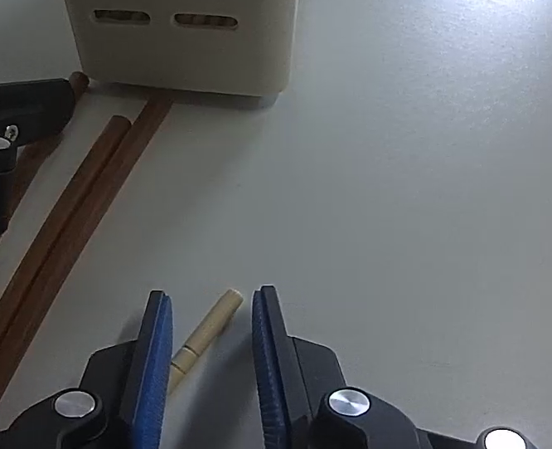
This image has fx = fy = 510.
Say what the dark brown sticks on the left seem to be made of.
wood
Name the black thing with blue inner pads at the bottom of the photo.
a robot gripper
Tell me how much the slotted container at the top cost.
can't tell from the photo
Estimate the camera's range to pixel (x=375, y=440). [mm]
about 71 millimeters
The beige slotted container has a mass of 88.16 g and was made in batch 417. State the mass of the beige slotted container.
88.16 g
